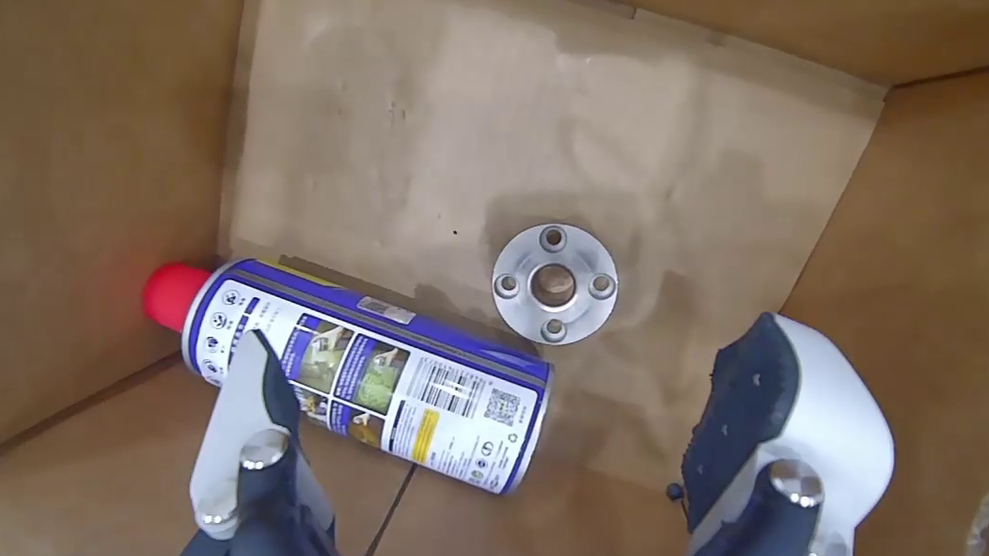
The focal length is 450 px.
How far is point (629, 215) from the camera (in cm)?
20.9
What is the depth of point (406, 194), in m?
0.221
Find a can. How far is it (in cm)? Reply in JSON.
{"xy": [389, 377], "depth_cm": 18.5}
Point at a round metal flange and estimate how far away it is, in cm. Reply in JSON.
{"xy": [552, 277], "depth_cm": 20.2}
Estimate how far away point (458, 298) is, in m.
0.234
